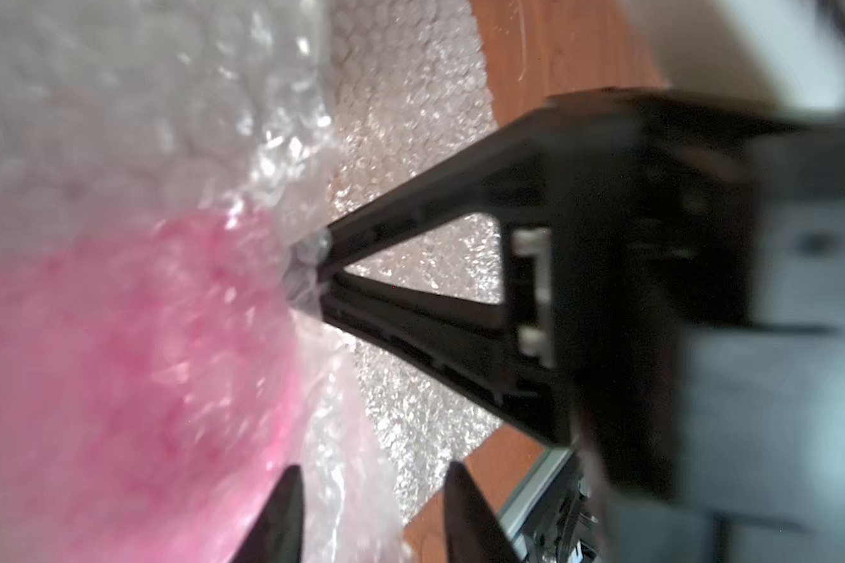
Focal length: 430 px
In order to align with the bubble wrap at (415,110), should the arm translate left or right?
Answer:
Right
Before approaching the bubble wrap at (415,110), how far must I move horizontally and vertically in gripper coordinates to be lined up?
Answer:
Right 18 millimetres and up 42 millimetres
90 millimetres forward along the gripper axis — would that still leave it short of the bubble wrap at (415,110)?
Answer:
Yes
